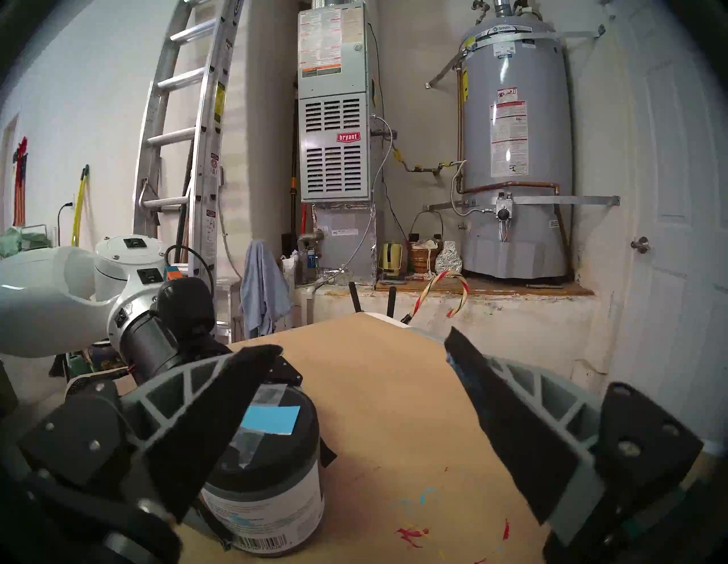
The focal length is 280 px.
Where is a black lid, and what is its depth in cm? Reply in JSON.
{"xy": [281, 455], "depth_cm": 11.9}
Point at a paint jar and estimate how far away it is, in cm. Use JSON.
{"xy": [264, 492], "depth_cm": 11.1}
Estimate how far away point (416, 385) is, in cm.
30.4
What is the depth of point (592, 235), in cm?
129.0
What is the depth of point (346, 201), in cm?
140.7
